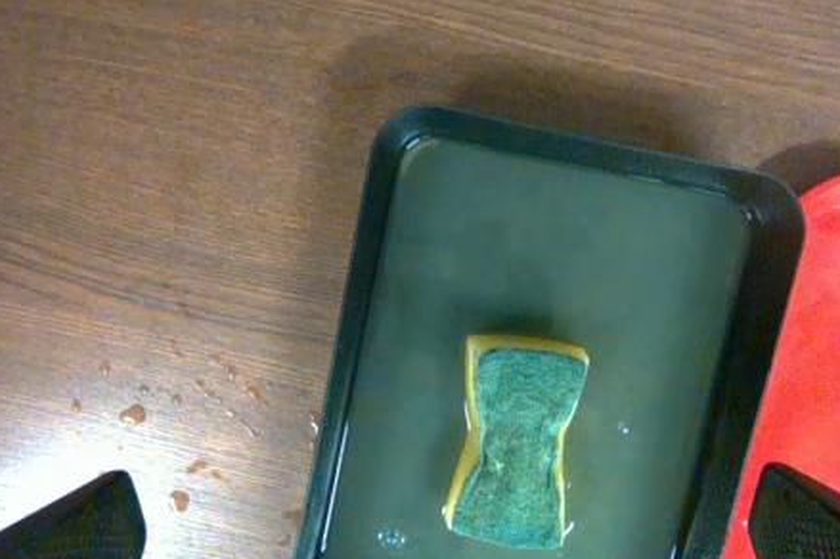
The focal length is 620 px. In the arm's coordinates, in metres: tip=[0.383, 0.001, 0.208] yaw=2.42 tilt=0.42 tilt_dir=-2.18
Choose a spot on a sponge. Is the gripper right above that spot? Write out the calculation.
Sponge: pixel (523, 370)
Spot straight below the gripper: (470, 339)
Gap right in the picture ≈ 0.024 m
Gap up in the picture ≈ -0.012 m
Picture right, in the arm's axes = (cos(yaw), sin(yaw)) = (cos(2.42), sin(2.42)) = (-0.751, 0.661)
Picture up, in the arm's axes = (-sin(yaw), cos(yaw)) = (-0.661, -0.751)
Move = gap right · picture right + gap up · picture up = 0.024 · (-0.751, 0.661) + (-0.012) · (-0.661, -0.751) = (-0.010, 0.025) m
New position = tip + move = (0.383, 0.001) + (-0.010, 0.025) = (0.373, 0.026) m
Distance to move = √((-0.010)² + 0.025²) = 0.027 m
Lined up (within 0.02 m)? 0.027 ≥ 0.02, so no
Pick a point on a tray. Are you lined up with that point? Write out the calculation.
Tray: pixel (605, 245)
Spot straight below the gripper: (470, 339)
Gap right in the picture ≈ 0.065 m
Gap up in the picture ≈ 0.045 m
Picture right, in the arm's axes = (cos(yaw), sin(yaw)) = (cos(2.42), sin(2.42)) = (-0.751, 0.661)
Picture up, in the arm's axes = (-sin(yaw), cos(yaw)) = (-0.661, -0.751)
Move = gap right · picture right + gap up · picture up = 0.065 · (-0.751, 0.661) + 0.045 · (-0.661, -0.751) = (-0.079, 0.009) m
New position = tip + move = (0.383, 0.001) + (-0.079, 0.009) = (0.304, 0.010) m
Distance to move = √((-0.079)² + 0.009²) = 0.080 m
Lined up (within 0.02 m)? 0.080 ≥ 0.02, so no
